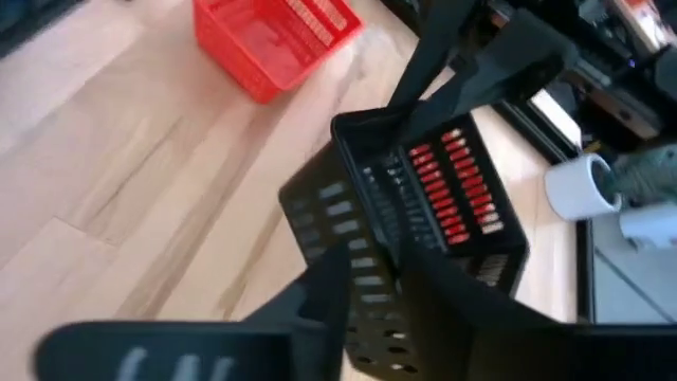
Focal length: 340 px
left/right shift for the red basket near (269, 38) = left by 3 inches
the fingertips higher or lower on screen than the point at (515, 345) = higher
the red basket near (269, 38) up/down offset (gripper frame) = up by 3 inches
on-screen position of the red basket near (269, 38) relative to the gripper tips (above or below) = above
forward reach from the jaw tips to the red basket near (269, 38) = 12 inches
